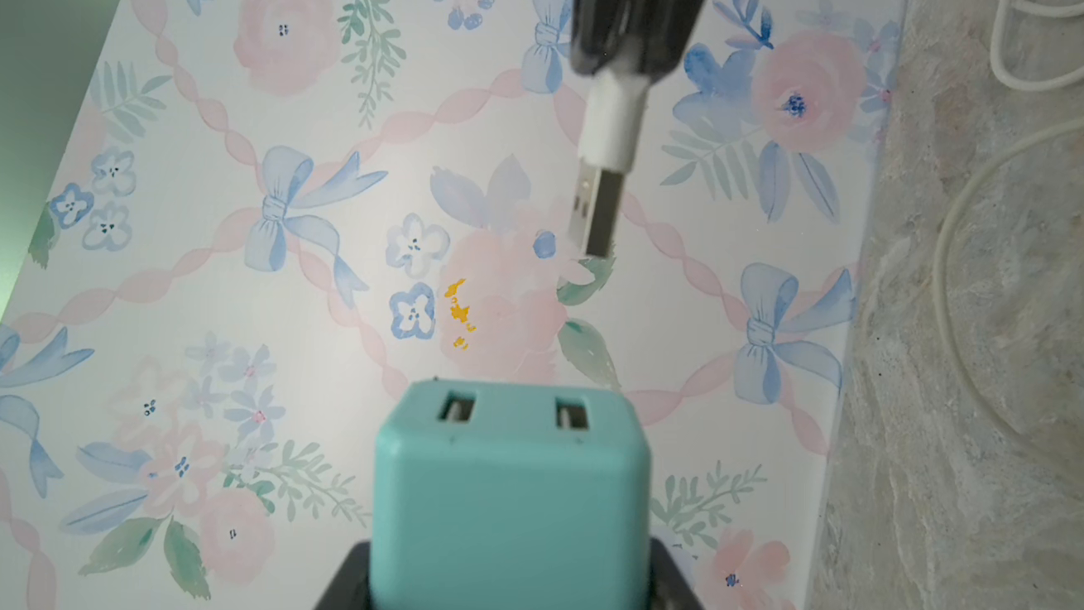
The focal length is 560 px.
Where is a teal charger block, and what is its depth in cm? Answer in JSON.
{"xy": [510, 550], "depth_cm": 7.9}
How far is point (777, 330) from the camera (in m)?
0.608
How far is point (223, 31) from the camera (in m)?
0.687
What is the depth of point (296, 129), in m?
0.665
